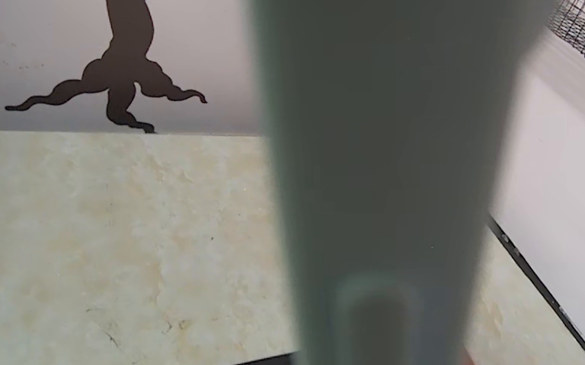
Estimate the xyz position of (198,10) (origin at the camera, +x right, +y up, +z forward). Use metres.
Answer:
(-0.132, 0.232, 0.729)

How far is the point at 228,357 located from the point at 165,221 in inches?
6.81

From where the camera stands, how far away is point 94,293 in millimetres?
549

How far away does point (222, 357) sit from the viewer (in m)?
0.530

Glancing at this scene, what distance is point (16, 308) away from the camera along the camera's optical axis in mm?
523

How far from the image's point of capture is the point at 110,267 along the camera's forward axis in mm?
575

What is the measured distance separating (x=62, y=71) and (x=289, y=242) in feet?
2.509

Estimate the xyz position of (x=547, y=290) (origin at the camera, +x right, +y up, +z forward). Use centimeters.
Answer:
(36.3, -14.1, 72.4)

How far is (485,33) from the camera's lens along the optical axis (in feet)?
0.114

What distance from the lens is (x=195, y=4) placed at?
721 mm

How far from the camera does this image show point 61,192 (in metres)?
0.633

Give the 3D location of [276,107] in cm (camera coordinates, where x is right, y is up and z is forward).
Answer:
(-0.1, 0.6, 4.1)

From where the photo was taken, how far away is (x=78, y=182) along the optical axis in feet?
2.127

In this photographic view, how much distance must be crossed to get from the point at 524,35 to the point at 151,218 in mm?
625

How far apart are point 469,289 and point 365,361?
0.012m

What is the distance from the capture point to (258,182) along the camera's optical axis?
72.5cm

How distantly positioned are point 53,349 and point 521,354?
1.560 ft
